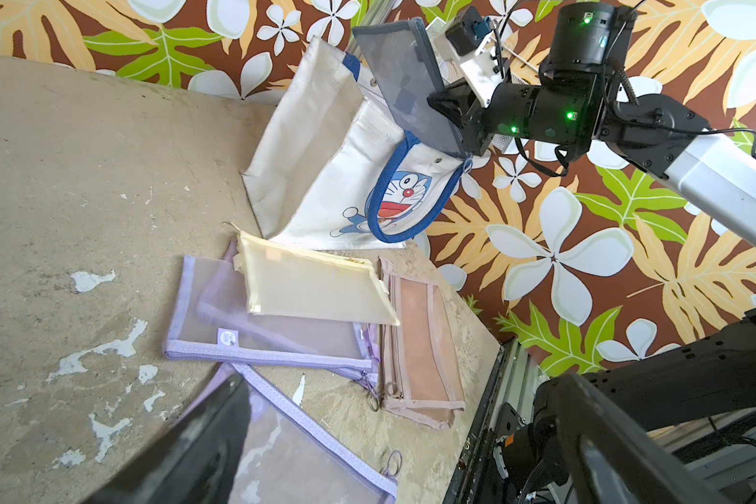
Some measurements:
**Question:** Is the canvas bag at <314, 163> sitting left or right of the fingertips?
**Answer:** Left

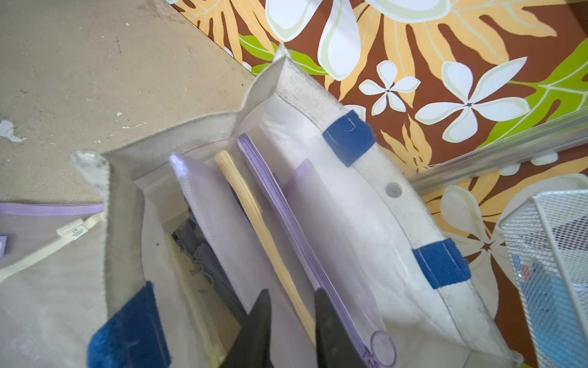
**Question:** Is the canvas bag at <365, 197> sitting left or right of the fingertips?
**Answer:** Right

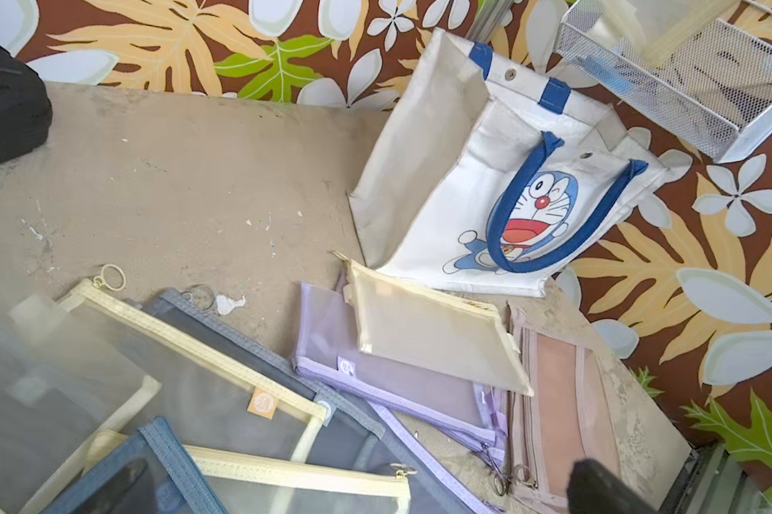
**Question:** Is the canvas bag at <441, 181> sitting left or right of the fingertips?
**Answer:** Right

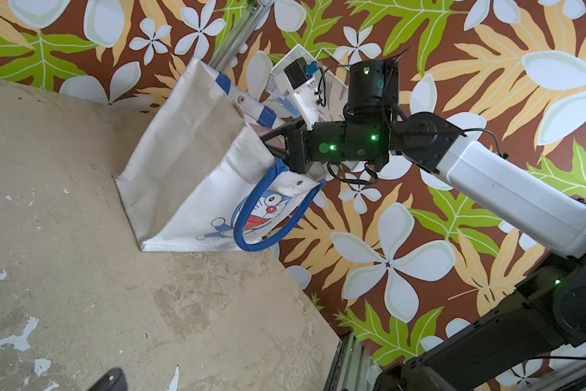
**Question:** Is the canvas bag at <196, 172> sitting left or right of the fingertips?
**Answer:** Left

